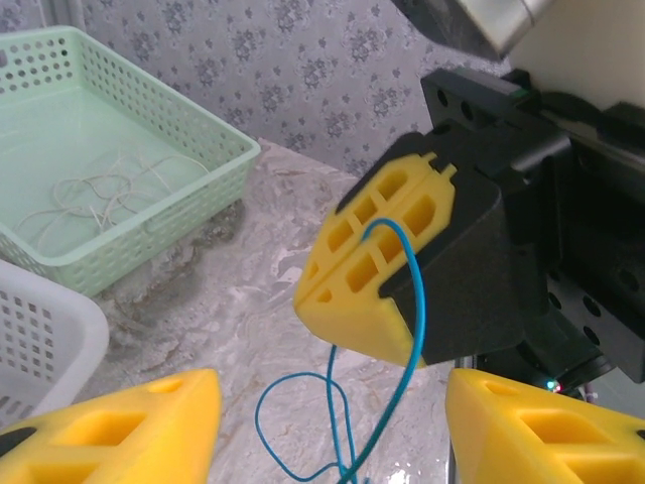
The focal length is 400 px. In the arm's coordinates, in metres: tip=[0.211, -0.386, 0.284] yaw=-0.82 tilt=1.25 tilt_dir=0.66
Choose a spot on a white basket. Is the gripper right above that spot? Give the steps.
White basket: at (54, 337)
Where the gripper would land: below the picture
Error right in the picture ≈ -0.146 m
Error up in the picture ≈ 0.101 m
Picture right, in the arm's axes = (cos(yaw), sin(yaw)) = (cos(-0.82), sin(-0.82)) = (0.682, -0.731)
Picture up, in the arm's axes = (-sin(yaw), cos(yaw)) = (0.731, 0.682)
Move = error right × picture right + error up × picture up = -0.146 × (0.682, -0.731) + 0.101 × (0.731, 0.682) = (-0.026, 0.176) m
New position = tip + move = (0.211, -0.386) + (-0.026, 0.176) = (0.185, -0.210) m
Length of the move = √((-0.026)² + 0.176²) = 0.178 m
Lined up (within 0.02 m)? 0.178 ≥ 0.02, so no
